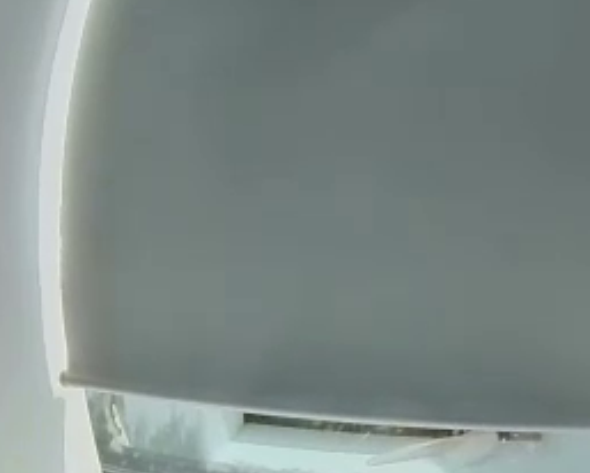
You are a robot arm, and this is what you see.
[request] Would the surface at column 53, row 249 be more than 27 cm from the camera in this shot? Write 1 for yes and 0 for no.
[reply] 1
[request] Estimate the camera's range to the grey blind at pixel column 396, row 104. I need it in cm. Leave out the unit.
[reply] 28.1
